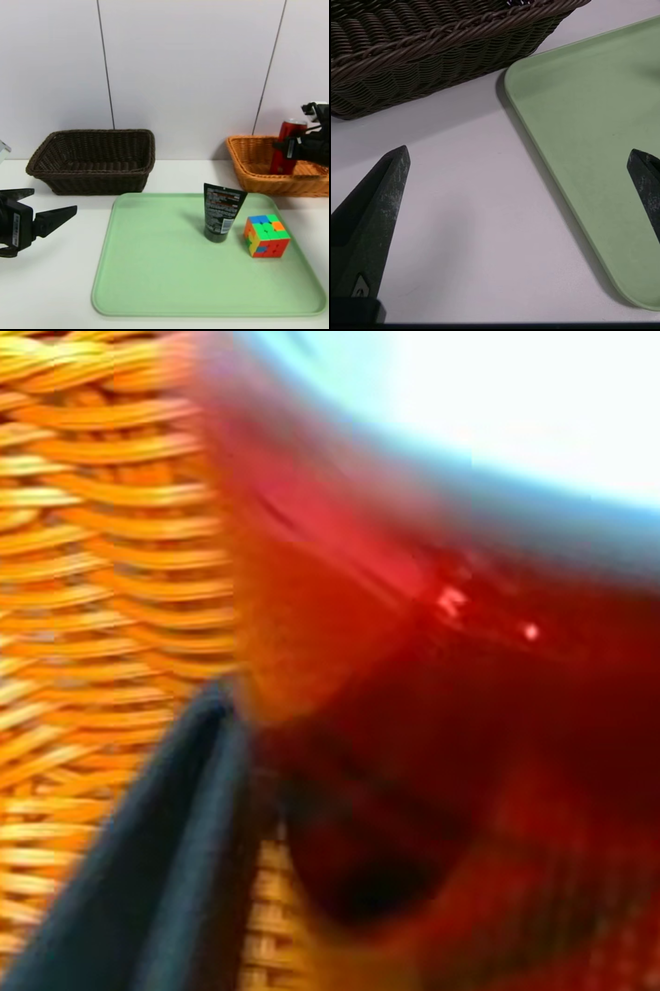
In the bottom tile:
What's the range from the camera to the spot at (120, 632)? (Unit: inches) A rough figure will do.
Its depth is about 8 inches.
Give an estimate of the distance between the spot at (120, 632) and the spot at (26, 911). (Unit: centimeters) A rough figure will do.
Roughly 5 centimeters.
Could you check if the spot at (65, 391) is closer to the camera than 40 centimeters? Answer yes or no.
Yes
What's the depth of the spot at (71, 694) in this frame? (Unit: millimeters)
It's about 225 millimeters away.
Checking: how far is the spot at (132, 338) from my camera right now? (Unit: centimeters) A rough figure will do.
About 18 centimeters from the camera.
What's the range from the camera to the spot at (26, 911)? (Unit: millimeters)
221 millimeters or so.
